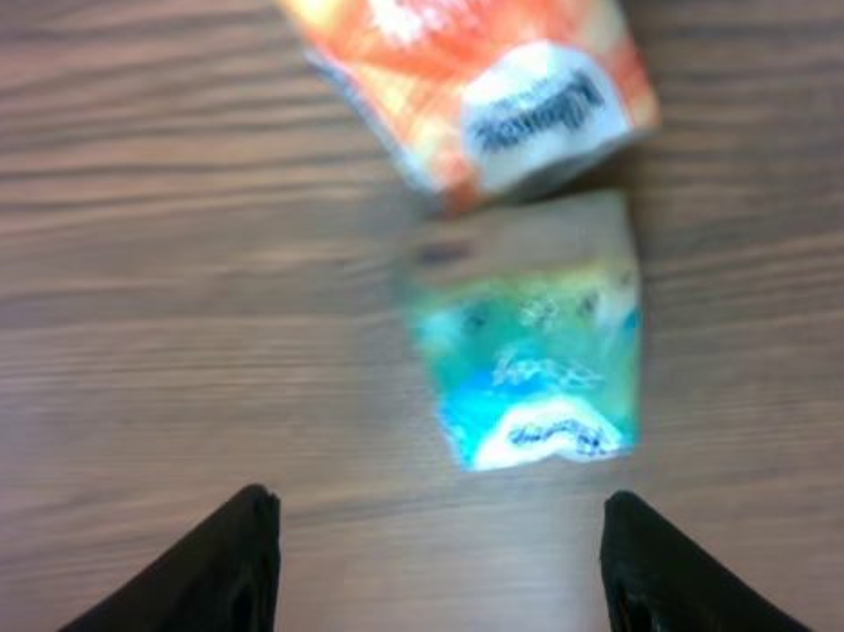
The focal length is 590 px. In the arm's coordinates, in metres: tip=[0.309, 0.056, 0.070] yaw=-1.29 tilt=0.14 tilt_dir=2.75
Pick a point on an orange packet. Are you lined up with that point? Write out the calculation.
Orange packet: at (486, 69)
Going straight down, the gripper lands at: (470, 379)
Offset right in the picture ≈ 0.000 m
Offset up in the picture ≈ 0.059 m
Picture right, in the arm's axes = (cos(yaw), sin(yaw)) = (cos(-1.29), sin(-1.29)) = (0.277, -0.961)
Picture up, in the arm's axes = (-sin(yaw), cos(yaw)) = (0.961, 0.277)
Move = offset right · picture right + offset up · picture up = 0.000 · (0.277, -0.961) + 0.059 · (0.961, 0.277) = (0.057, 0.016) m
New position = tip + move = (0.309, 0.056) + (0.057, 0.016) = (0.366, 0.072) m
Length of the move = √(0.057² + 0.016²) = 0.059 m
Lined up (within 0.02 m)? 0.059 ≥ 0.02, so no
